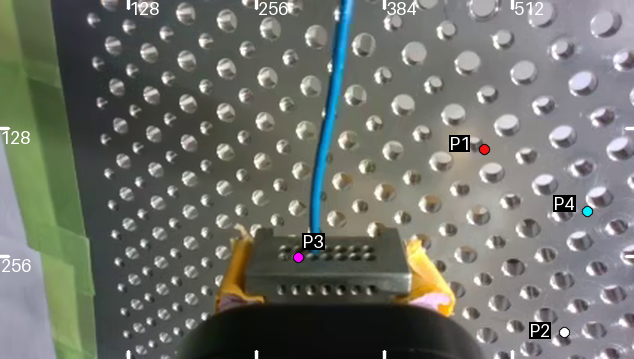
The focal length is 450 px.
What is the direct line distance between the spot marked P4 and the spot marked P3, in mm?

127 mm.

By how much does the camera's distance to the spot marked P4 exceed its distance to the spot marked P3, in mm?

63 mm.

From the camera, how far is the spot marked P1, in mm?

179 mm.

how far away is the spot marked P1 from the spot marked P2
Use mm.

93 mm.

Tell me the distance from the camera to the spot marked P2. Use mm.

201 mm.

